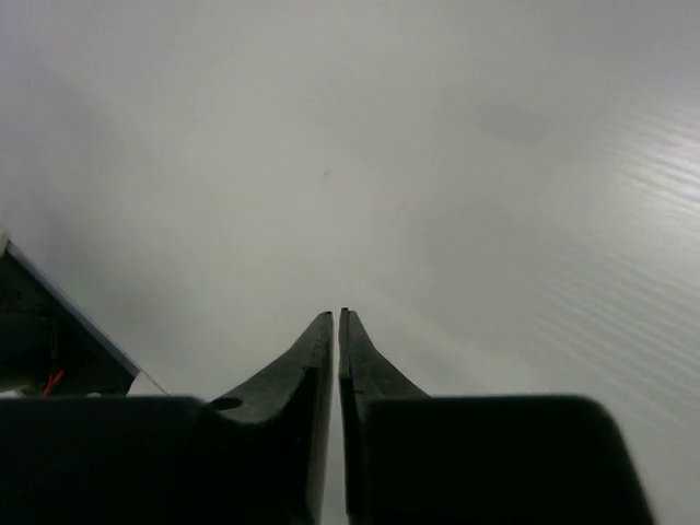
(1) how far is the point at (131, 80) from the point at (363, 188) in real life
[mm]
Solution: Approximately 222 mm.
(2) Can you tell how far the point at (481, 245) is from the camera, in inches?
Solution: Its depth is about 8.6 in.
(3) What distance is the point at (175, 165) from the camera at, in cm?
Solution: Depth: 30.9 cm.
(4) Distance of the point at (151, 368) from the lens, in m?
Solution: Its depth is about 0.309 m.
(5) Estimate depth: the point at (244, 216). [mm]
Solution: 281 mm.
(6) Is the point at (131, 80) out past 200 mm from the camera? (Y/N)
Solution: Y.
